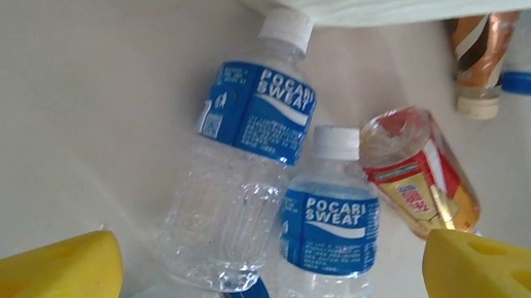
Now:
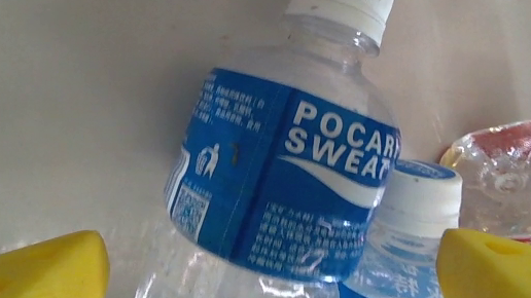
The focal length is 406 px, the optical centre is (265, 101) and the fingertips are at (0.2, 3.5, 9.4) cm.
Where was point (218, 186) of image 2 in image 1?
[226, 110]
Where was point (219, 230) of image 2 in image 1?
[227, 130]
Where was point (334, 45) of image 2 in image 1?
[282, 51]
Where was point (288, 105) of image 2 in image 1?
[258, 71]
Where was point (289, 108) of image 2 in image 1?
[258, 72]
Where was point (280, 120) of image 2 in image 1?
[254, 78]
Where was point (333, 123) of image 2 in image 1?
[279, 79]
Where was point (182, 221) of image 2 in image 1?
[208, 130]
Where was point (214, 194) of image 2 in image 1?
[224, 114]
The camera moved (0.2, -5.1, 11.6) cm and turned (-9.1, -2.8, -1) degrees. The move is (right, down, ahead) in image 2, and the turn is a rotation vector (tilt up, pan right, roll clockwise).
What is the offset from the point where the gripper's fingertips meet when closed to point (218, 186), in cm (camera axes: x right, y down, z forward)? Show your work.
Same point in image 1: (226, 110)
Lens distortion: small
With the camera's turn undone = (226, 110) rotated by (9.1, 2.8, 1) degrees = (246, 45)
Disparity in y = 45 - 186 = -141 px
Pixels from centre = 45 - 101 = -56 px
Depth = (focal length * move down - pixels from centre * move ahead) / disparity = (406 * (-5.1) - (-56) * 11.6) / (-141) = (-2070.6 - (-649.6)) / (-141) = -1421 / (-141) = 10.1 cm
Right of the camera = (x - centre x) * depth / focal length = (218 - 265) * 10.1 / 406 = -1.2 cm
Down from the camera = (y - centre y) * depth / focal length = (186 - 101) * 10.1 / 406 = 2.1 cm
From the fingertips = (right, down, depth) - fingertips = (-1.2, 2.1, 10.1) - (0.2, 3.5, 9.4) = (-1.4, -1.4, 0.7) cm
If I closed now, would that point be between the fingertips? maybe
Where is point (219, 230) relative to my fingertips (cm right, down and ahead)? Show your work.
Same point in image 1: (227, 130)
Lens distortion: small
With the camera's turn undone = (227, 130) rotated by (9.1, 2.8, 1) degrees = (247, 65)
Disparity in y = 65 - 230 = -165 px
Pixels from centre = 65 - 101 = -36 px
Depth = (focal length * move down - pixels from centre * move ahead) / disparity = (406 * (-5.1) - (-36) * 11.6) / (-165) = (-2070.6 - (-417.6)) / (-165) = -1653 / (-165) = 10.0 cm
Right of the camera = (x - centre x) * depth / focal length = (219 - 265) * 10.0 / 406 = -1.1 cm
Down from the camera = (y - centre y) * depth / focal length = (230 - 101) * 10.0 / 406 = 3.2 cm
From the fingertips = (right, down, depth) - fingertips = (-1.1, 3.2, 10.0) - (0.2, 3.5, 9.4) = (-1.3, -0.3, 0.6) cm
If I closed now, would that point be between the fingertips? maybe
